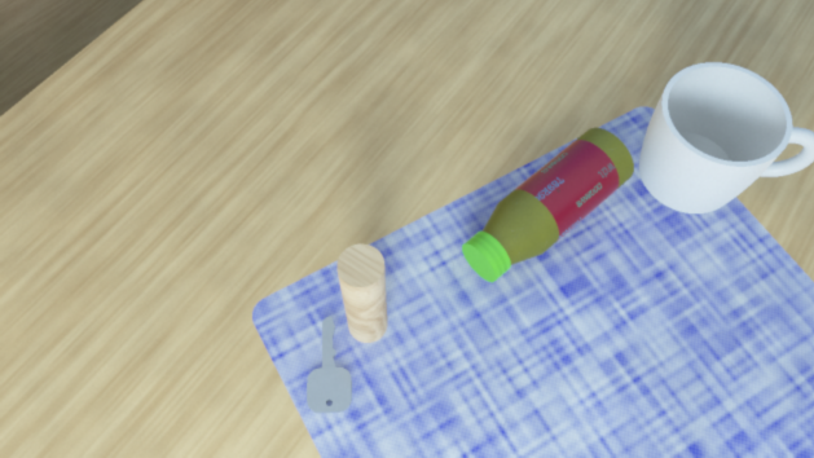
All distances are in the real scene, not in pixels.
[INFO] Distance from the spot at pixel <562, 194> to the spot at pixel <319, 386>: 19 centimetres
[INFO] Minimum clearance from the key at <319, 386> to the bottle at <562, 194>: 9 centimetres
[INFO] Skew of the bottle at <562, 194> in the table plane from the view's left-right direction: 41°
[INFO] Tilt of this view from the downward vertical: 27°
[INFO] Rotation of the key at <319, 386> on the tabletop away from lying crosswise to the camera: 87°
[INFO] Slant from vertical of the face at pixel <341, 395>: 90°
